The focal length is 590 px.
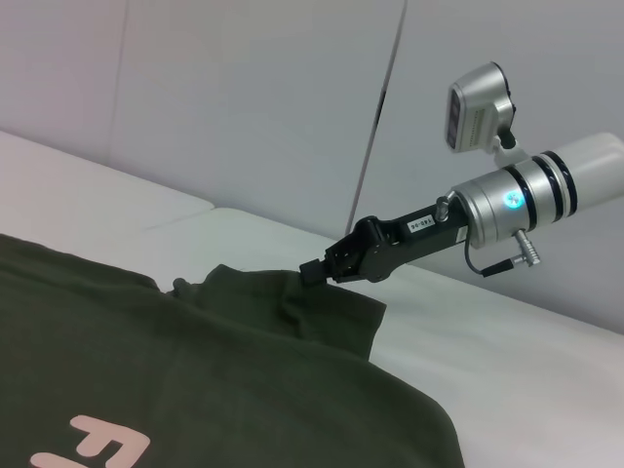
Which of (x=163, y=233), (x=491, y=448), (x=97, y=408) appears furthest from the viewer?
(x=163, y=233)

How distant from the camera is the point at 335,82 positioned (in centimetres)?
76.9

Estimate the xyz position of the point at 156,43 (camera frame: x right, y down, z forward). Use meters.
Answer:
(-0.208, -0.271, 0.834)

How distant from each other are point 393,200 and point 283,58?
0.237m

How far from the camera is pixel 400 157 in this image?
765 millimetres

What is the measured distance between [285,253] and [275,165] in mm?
173

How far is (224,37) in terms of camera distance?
2.630 feet

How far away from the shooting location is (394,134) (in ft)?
2.495

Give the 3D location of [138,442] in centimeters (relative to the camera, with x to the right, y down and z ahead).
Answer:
(-9.2, 11.3, 33.0)

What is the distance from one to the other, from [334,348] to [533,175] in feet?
0.682

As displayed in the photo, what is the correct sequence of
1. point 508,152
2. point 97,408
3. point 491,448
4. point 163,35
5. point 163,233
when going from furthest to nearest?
point 163,35, point 163,233, point 508,152, point 491,448, point 97,408

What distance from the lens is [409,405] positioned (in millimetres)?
410

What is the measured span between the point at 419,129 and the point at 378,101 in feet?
0.206

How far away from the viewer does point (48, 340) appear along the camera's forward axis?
1.332ft

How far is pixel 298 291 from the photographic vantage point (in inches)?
21.37

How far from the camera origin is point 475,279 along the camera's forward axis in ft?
2.482

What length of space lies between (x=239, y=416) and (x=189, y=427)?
0.110 feet

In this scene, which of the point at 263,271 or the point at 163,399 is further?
the point at 263,271

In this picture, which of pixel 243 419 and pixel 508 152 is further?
pixel 508 152

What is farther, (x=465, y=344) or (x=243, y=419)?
(x=465, y=344)

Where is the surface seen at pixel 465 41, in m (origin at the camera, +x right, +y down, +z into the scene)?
(0.189, -0.233, 0.710)

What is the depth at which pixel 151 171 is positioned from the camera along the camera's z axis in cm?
88.1

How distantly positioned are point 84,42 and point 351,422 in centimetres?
71.8
